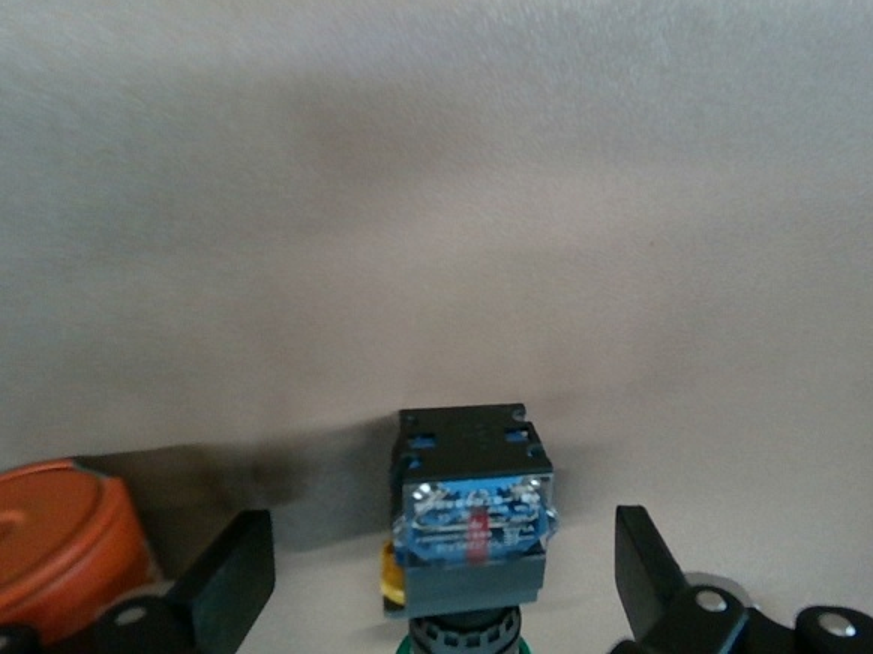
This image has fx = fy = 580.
Need the left-right offset of the orange cylinder wrt the fingertips. Give it in inches. Tell me briefly.
2.9 inches left, approximately.
Compute the distance between the fingertips and the green-capped button. Give it in inches. Tell me briefly.
1.6 inches from the fingertips.
